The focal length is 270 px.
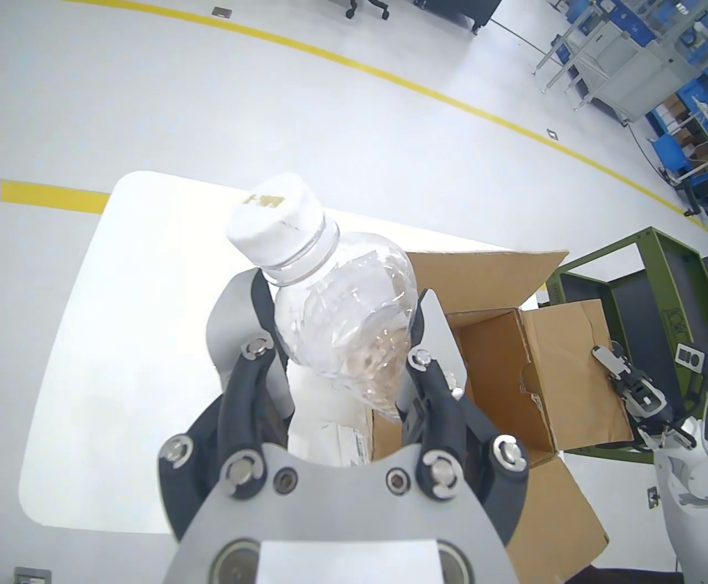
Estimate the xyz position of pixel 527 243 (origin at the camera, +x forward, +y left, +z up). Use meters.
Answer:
(1.729, -1.218, 0.345)

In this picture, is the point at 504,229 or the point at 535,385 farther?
the point at 504,229

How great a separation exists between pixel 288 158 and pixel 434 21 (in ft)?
8.127

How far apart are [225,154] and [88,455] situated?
4.282 ft

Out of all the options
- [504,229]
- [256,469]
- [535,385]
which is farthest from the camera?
[504,229]

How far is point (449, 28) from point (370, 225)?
3.217 meters

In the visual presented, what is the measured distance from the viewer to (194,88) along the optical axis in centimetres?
131.9

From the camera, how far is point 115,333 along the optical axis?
39.8cm

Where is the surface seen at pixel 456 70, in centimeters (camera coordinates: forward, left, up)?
(216.2, -95.3, 193.7)

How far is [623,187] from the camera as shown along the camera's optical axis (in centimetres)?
251.6

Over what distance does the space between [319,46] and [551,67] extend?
3.157 metres

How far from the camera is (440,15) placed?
2.461m

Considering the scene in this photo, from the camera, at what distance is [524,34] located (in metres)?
2.973

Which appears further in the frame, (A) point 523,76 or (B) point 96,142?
(A) point 523,76

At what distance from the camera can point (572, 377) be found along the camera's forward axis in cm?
39.4

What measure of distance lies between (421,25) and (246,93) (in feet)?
6.617

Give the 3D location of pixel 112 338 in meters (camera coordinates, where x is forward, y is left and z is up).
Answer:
(0.394, 0.364, -0.067)

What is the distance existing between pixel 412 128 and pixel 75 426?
207.9cm

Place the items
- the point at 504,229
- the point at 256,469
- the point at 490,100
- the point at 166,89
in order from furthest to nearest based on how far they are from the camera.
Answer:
the point at 490,100, the point at 504,229, the point at 166,89, the point at 256,469

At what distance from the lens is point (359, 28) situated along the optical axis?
1935mm

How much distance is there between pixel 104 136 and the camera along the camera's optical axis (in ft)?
3.589

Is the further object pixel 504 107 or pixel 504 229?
pixel 504 107

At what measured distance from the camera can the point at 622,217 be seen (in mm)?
2296
